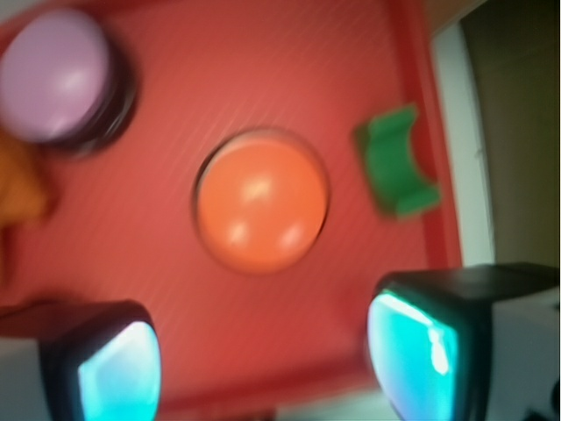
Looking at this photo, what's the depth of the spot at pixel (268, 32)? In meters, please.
0.186 meters

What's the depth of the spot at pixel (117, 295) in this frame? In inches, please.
7.7 inches

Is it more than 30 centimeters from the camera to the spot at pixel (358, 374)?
no

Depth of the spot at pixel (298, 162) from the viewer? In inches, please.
6.4 inches

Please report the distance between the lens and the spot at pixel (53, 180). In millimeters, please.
185 millimeters

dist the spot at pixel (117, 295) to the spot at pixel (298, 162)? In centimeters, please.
15.1 centimeters

